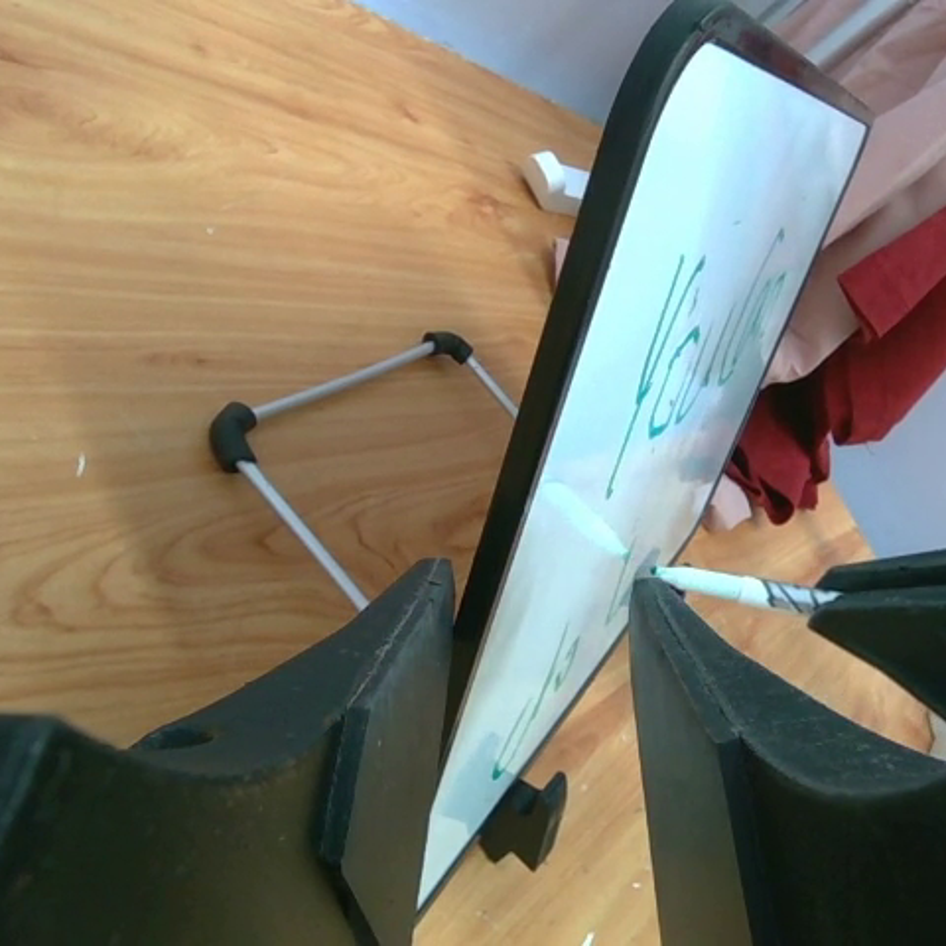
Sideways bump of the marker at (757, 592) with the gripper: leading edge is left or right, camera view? right
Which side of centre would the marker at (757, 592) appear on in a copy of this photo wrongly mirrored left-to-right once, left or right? left
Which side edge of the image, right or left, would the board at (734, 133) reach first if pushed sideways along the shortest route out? right
